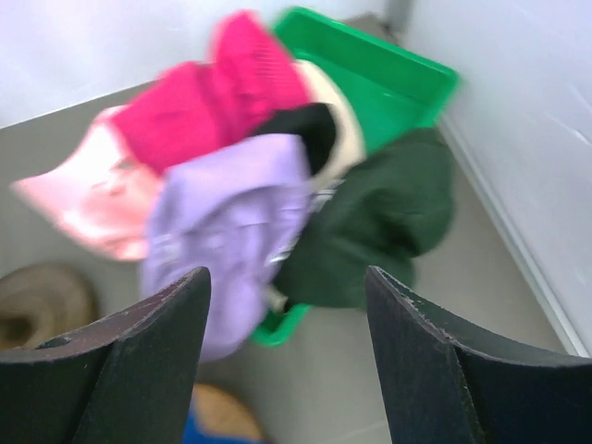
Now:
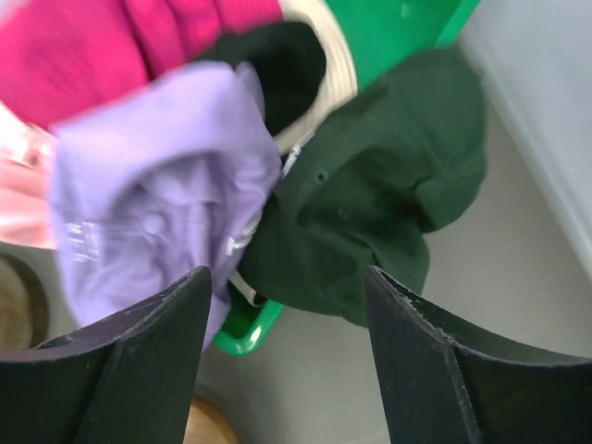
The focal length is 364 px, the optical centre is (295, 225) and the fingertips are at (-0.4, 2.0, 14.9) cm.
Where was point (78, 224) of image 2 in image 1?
[168, 235]
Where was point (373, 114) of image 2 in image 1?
[379, 169]
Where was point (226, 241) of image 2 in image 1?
[270, 254]
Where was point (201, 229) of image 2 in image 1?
[255, 244]
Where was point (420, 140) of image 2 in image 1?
[410, 187]
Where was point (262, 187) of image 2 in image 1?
[300, 216]
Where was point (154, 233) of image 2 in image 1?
[215, 247]
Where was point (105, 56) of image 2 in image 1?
[199, 123]
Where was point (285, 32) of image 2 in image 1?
[317, 111]
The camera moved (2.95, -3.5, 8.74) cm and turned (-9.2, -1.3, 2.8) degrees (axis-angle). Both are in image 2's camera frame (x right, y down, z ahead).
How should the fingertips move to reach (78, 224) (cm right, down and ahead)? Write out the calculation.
Same point in image 1: (168, 235)
Lens distortion: small
Without the rotation = (168, 235) rotated by (9.2, 1.3, -2.8) degrees = (176, 182)
Shift in x = 176 − 78 = 98 px
Pixels from centre = 176 − 295 = -119 px
Depth = (focal length × move right − pixels from centre × move ahead) ÷ shift = (364 × 2.95 − (-119) × 8.74) ÷ 98 = (1073.8 − (-1040.06)) ÷ 98 = 2113.86 ÷ 98 = 21.6 cm
Right of the camera ≈ -13.1 cm
Down from the camera ≈ 0.0 cm
From the fingertips = (right, down, depth) − fingertips = (-13.1, 0.0, 21.6) − (-0.4, 2.0, 14.9) = (-12.7, -2.0, 6.7) cm
Between the fingers? no
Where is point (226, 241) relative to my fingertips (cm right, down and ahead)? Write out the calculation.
Same point in image 1: (270, 254)
Lens distortion: small
Without the rotation = (270, 254) rotated by (9.2, 1.3, -2.8) degrees = (278, 196)
Shift in x = 278 − 226 = 52 px
Pixels from centre = 278 − 295 = -17 px
Depth = (focal length × move right − pixels from centre × move ahead) ÷ shift = (364 × 2.95 − (-17) × 8.74) ÷ 52 = (1073.8 − (-148.58)) ÷ 52 = 1222.38 ÷ 52 = 23.5 cm
Right of the camera = (x − centre x) × depth ÷ focal length = (226 − 295) × 23.5 ÷ 364 = -4.5 cm
Down from the camera = (y − centre y) × depth ÷ focal length = (241 − 225) × 23.5 ÷ 364 = 1.0 cm
From the fingertips = (right, down, depth) − fingertips = (-4.5, 1.0, 23.5) − (-0.4, 2.0, 14.9) = (-4.1, -1.0, 8.6) cm
Between the fingers? no
